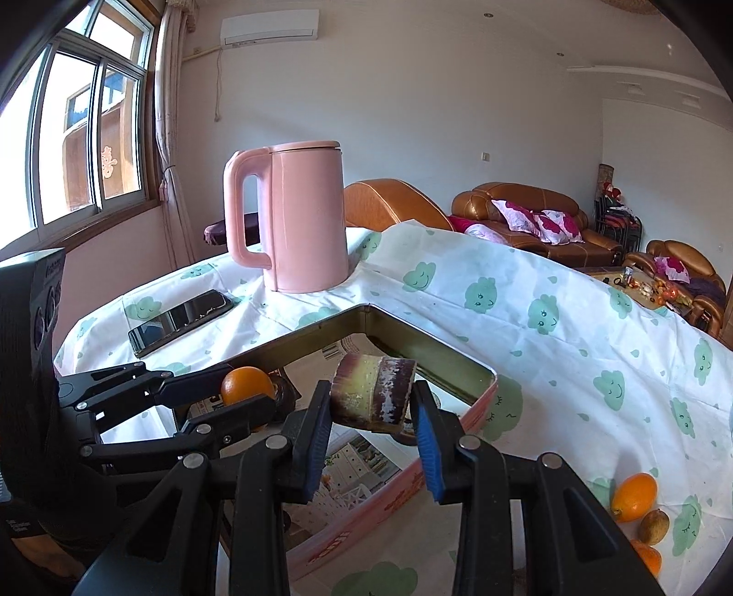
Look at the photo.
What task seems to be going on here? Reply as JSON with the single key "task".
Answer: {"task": "moving a small wrapped item into or out of an open box on the table"}
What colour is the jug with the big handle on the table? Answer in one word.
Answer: Pink
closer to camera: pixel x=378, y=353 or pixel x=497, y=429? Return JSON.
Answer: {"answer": "pixel x=497, y=429"}
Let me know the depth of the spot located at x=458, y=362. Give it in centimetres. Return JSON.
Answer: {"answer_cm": 21.1}
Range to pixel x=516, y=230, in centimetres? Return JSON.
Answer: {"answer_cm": 204.8}
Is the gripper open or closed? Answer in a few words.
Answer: Closed on a small item
